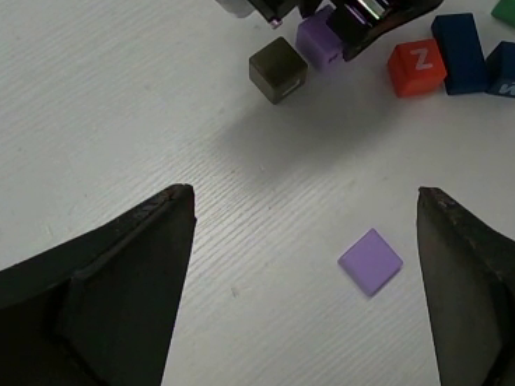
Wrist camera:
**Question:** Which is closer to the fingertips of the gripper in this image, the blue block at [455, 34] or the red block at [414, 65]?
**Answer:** red block

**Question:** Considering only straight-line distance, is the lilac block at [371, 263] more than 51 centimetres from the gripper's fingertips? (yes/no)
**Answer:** No.

